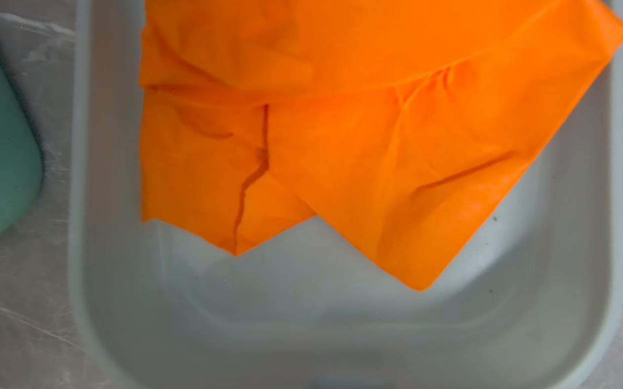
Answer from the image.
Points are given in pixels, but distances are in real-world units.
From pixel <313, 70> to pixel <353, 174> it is 2.3 cm.
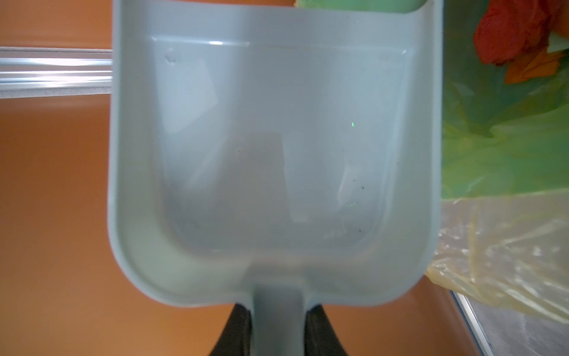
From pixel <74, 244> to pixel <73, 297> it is 6.1 cm.
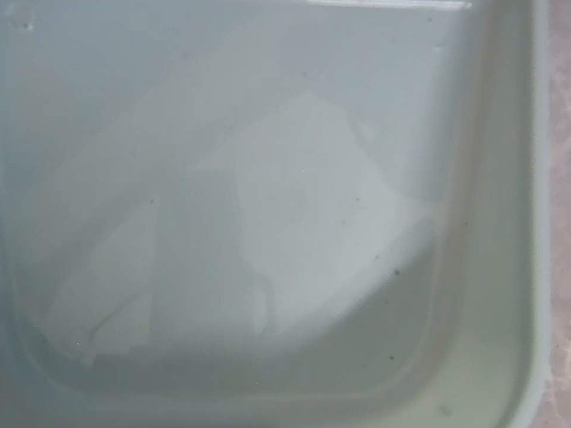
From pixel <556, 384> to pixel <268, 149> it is 13.0 cm.
